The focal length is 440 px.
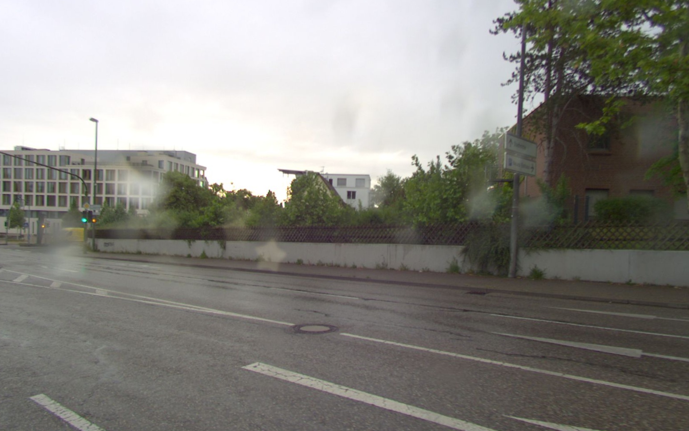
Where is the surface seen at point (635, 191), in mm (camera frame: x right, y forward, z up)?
(16235, 26054, 1288)

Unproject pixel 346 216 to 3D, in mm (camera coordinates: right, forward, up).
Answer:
(73, 21783, -61)

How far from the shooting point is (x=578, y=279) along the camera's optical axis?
12692 millimetres

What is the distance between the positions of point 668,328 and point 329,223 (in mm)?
12840

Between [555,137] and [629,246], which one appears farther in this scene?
[555,137]

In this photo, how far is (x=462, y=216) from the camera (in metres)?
15.1

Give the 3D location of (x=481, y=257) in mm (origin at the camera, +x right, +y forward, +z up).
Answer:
(4228, 14102, -1296)

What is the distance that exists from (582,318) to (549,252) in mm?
1904

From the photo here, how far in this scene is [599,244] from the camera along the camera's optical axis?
1321 cm

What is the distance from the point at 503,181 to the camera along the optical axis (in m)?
33.4

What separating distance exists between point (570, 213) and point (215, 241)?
1648 cm

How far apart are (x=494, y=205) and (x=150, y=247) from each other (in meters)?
21.4

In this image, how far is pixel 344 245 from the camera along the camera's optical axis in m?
17.9

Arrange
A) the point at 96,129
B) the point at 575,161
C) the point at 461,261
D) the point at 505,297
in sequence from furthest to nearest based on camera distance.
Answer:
the point at 96,129, the point at 575,161, the point at 461,261, the point at 505,297

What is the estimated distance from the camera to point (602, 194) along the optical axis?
26.3 meters

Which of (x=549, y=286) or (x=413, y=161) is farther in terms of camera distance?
(x=413, y=161)

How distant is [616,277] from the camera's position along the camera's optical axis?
12.2m

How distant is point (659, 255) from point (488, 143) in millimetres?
42545

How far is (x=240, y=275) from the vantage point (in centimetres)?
1671

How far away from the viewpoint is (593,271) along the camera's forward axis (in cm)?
1251

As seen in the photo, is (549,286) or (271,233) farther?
(271,233)

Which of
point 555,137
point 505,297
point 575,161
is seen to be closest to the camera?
point 505,297

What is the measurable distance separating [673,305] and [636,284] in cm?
264
